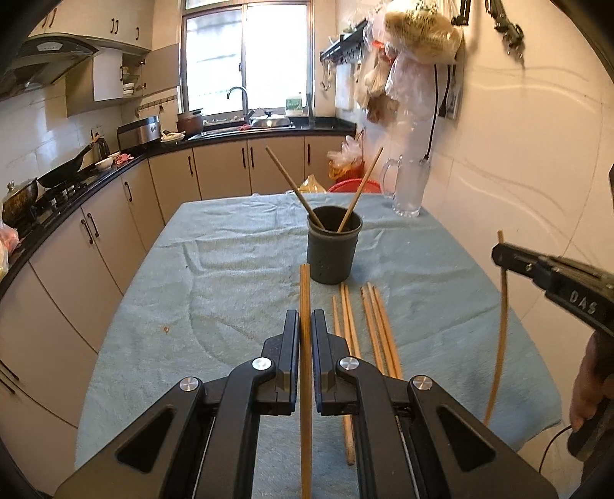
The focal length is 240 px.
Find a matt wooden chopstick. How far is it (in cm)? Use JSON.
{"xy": [306, 430], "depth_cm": 10.3}
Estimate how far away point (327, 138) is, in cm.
139.9
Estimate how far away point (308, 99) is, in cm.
169.2
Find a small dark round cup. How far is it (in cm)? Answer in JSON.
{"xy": [331, 250], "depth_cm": 33.4}
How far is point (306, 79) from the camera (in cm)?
163.3
